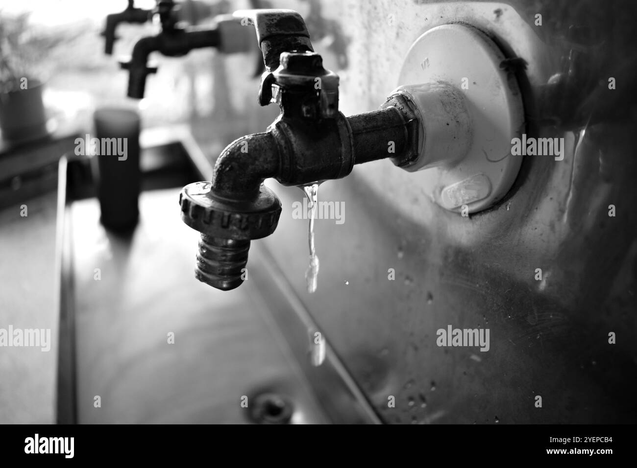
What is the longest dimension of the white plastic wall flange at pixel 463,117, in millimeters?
Approximately 70 millimeters.
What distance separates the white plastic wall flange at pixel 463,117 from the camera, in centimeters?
Approximately 32.8 centimeters.
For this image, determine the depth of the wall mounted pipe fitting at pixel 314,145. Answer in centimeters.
Approximately 30.7 centimeters.
